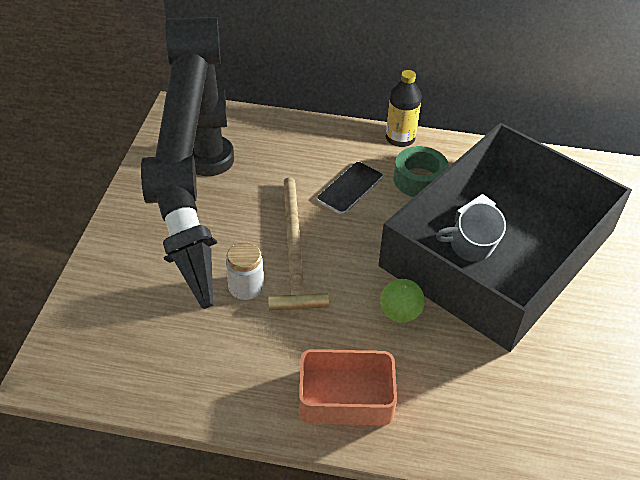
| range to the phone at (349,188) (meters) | 1.63 |
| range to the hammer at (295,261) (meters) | 1.47 |
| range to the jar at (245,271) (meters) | 1.37 |
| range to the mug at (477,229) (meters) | 1.53 |
